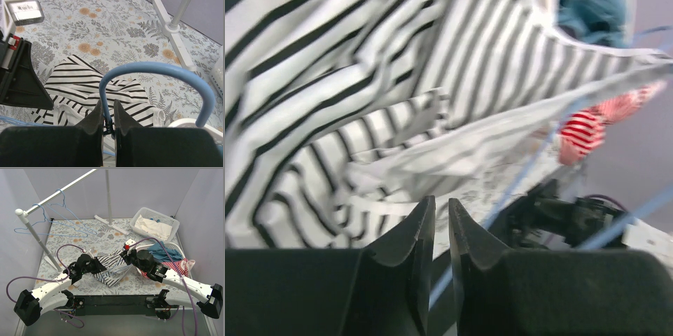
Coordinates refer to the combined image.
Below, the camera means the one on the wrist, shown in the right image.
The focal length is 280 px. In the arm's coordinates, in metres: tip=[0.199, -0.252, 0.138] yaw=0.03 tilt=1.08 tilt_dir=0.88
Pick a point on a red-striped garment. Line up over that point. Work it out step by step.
Red-striped garment: at (585, 126)
Spot straight below the gripper: (369, 186)
Gap right in the image ≈ 0.268 m
Gap up in the image ≈ 0.043 m
Image right, in the arm's axes = (cos(yaw), sin(yaw)) = (cos(0.03), sin(0.03)) = (1.000, 0.030)
Image up, in the arm's axes = (-sin(yaw), cos(yaw)) = (-0.030, 1.000)
Move = gap right × image right + gap up × image up = 0.268 × (1.000, 0.030) + 0.043 × (-0.030, 1.000) = (0.267, 0.051) m
Goal = tip + move = (0.199, -0.252) + (0.267, 0.051) = (0.466, -0.201) m
Distance to move = √(0.267² + 0.051²) = 0.272 m
Lined up before moving (within 0.02 m)? 0.272 ≥ 0.02, so no
